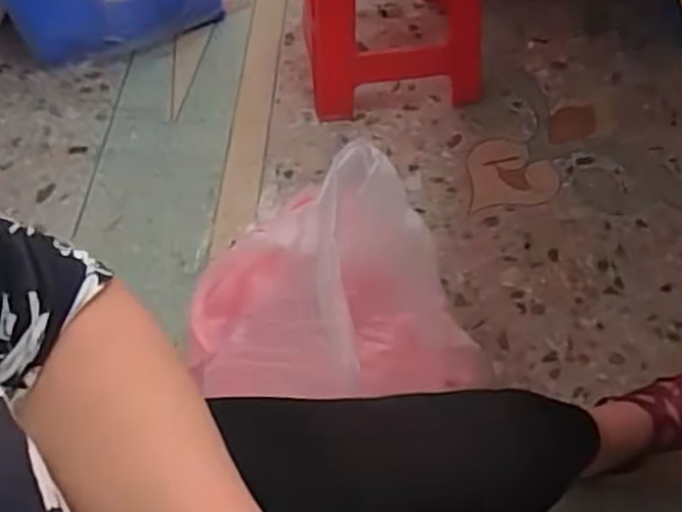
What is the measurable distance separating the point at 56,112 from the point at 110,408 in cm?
121.5

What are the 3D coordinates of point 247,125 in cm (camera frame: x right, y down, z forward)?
(-18.7, -26.9, 138.2)

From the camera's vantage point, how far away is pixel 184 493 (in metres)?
0.31

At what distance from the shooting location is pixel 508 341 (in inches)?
43.97

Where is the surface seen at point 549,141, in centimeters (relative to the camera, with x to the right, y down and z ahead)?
(41.7, -22.9, 131.1)

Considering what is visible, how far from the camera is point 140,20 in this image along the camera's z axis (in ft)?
4.56

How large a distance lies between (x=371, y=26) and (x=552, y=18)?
424mm

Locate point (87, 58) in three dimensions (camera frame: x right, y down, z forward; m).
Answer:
(-0.534, -0.423, 1.460)

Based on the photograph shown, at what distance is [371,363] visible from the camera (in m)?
0.89

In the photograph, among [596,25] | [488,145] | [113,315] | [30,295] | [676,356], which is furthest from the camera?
[596,25]

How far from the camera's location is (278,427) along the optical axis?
1.999 ft

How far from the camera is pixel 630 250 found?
1189 mm

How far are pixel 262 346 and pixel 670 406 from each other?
0.56 metres

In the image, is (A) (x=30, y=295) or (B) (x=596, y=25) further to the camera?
(B) (x=596, y=25)

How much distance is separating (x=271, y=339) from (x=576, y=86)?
3.000 ft

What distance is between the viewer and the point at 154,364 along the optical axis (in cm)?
35.5

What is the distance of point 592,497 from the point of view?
3.219ft

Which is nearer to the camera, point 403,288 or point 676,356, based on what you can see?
point 403,288

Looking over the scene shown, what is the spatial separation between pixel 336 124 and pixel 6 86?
0.70 meters

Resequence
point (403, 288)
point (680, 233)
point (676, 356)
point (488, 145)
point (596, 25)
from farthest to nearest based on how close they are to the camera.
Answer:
point (596, 25), point (488, 145), point (680, 233), point (676, 356), point (403, 288)

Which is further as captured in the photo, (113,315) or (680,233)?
(680,233)

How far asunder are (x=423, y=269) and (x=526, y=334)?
315 millimetres

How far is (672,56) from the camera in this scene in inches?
56.03
